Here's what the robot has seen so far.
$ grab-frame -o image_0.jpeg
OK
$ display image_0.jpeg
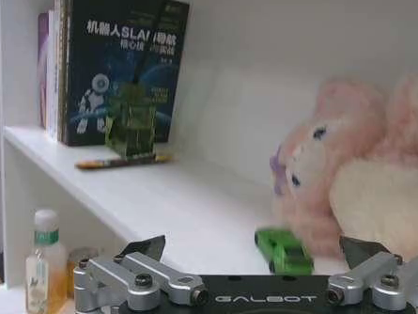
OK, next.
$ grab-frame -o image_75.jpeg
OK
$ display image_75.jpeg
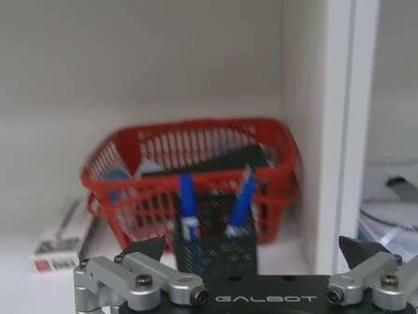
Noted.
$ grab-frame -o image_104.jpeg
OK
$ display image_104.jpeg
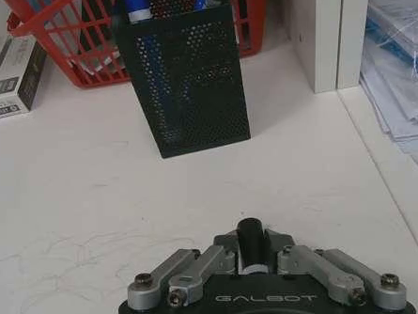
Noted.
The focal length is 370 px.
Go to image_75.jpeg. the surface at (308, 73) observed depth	34.8 centimetres.
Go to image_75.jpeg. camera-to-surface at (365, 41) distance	27.0 centimetres.
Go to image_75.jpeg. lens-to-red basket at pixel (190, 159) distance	56.4 centimetres.
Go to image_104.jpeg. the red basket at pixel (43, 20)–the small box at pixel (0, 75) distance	11.3 centimetres.
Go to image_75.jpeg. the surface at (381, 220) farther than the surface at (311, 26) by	7.1 centimetres.
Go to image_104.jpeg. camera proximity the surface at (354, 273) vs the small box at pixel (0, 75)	The surface at (354, 273).
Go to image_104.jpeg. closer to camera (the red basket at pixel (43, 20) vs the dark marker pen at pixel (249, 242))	The dark marker pen.
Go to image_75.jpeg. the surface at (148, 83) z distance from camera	53.4 centimetres.
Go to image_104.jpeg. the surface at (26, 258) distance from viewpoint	25.4 centimetres.
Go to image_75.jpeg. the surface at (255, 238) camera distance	30.4 centimetres.
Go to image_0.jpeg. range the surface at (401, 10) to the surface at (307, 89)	14.4 centimetres.
